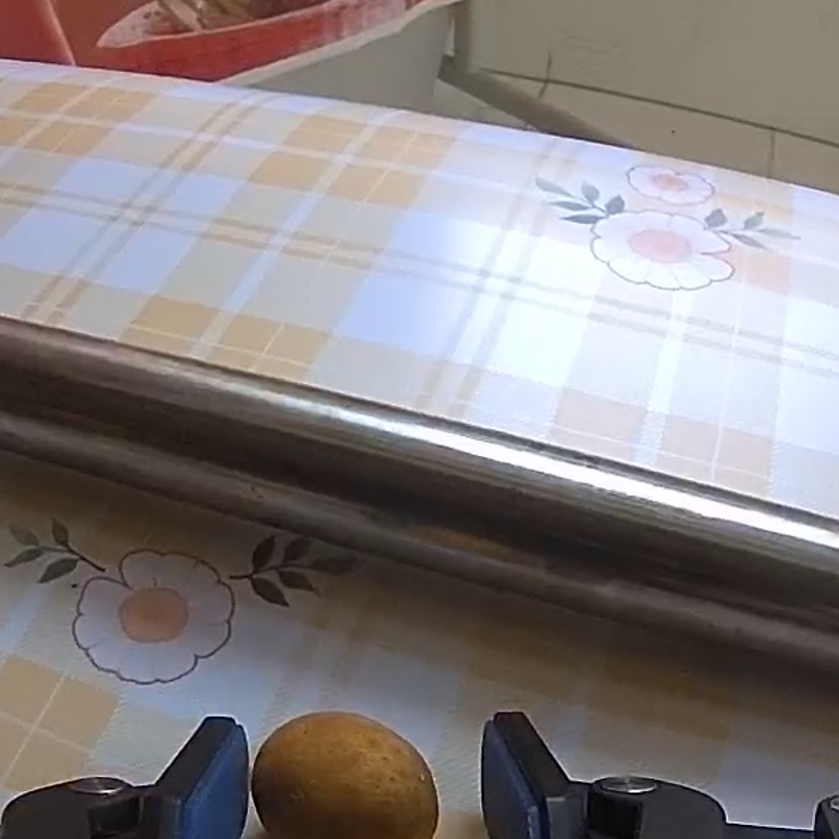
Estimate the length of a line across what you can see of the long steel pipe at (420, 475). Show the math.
Actual size ≈ 2.6 cm
Opposite edges: (397, 558), (436, 420)
Size in the image = √((436 - 397)² + (558 - 420)²) = 143 px
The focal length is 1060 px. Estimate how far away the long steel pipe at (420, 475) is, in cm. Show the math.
Depth = focal length · actual size / size in the image = 1060 · 2.6 / 143 = 19.3 cm
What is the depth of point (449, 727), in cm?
18.1
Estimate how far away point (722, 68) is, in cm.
117.0
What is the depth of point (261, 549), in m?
0.208
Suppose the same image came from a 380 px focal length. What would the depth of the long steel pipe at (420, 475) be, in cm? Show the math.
Depth = focal length · actual size / size in the image = 380 · 2.6 / 143 = 6.9 cm
